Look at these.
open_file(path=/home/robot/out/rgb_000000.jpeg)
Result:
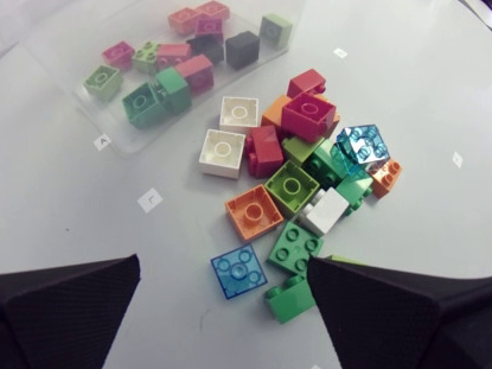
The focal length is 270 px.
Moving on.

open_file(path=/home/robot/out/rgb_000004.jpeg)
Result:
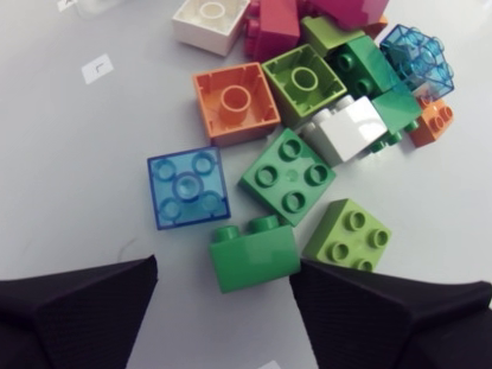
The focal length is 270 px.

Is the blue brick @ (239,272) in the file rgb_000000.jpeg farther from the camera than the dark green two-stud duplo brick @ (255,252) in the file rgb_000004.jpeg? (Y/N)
Y
